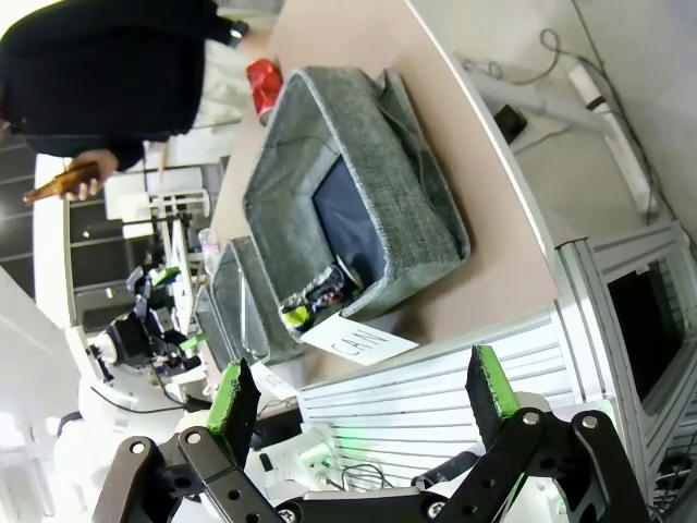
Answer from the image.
### Find the distance between the spot at pixel (592, 307) and the camera. Tell me briefly.
Around 36.2cm.

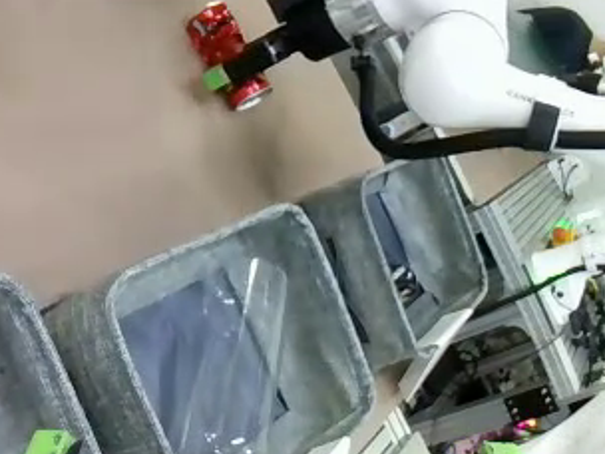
### Find the distance between the spot at pixel (496, 110) and the camera. Tell me briefly.
Around 61.8cm.

